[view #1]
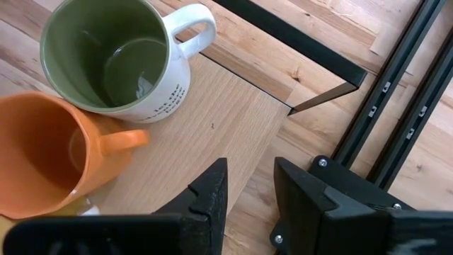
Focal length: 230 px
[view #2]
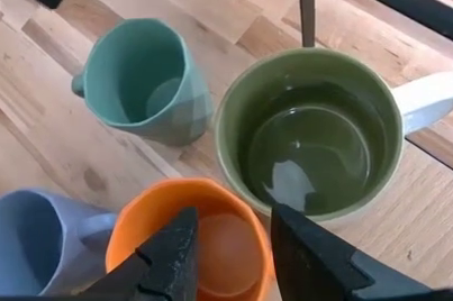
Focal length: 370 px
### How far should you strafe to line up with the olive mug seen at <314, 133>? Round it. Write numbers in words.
seven centimetres right

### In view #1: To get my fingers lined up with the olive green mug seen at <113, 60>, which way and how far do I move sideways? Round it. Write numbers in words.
fourteen centimetres left

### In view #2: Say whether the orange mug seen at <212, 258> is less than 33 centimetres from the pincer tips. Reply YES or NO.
YES

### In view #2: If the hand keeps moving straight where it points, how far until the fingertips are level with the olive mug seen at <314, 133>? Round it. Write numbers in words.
seventeen centimetres

